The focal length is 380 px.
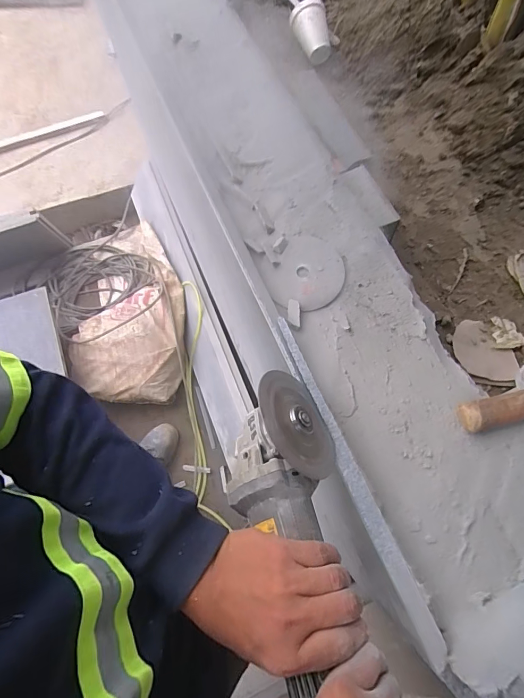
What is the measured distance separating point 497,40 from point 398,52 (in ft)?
0.617

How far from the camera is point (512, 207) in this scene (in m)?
0.708

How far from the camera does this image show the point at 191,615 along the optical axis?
284 millimetres

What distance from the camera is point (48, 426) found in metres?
0.310

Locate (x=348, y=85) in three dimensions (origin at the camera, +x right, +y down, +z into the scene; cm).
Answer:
(19.1, -57.9, 82.4)

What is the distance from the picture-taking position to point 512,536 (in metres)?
0.368

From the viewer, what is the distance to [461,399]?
1.376 feet

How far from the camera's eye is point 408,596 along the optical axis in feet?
1.069

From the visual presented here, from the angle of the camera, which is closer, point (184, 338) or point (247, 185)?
point (247, 185)

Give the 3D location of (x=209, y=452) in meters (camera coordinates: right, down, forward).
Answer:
(-0.186, 0.371, 1.374)

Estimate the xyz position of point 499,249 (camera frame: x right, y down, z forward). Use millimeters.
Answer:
(429, -178, 658)

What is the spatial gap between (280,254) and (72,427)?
0.312 meters

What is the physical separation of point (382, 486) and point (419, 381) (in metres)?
0.127

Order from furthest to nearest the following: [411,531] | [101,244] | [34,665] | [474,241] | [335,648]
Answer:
[101,244] > [474,241] > [411,531] > [335,648] > [34,665]

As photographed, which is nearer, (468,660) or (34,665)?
(34,665)

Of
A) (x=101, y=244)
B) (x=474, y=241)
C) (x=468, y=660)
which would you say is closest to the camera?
(x=468, y=660)

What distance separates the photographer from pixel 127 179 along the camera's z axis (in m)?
1.817

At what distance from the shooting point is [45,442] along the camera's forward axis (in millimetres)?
307

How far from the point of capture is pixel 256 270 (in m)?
0.485

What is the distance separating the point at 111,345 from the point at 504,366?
1.186 metres

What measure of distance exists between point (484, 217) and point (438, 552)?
0.608 metres

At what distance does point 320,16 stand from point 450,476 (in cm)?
92.2

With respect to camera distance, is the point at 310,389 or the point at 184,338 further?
the point at 184,338
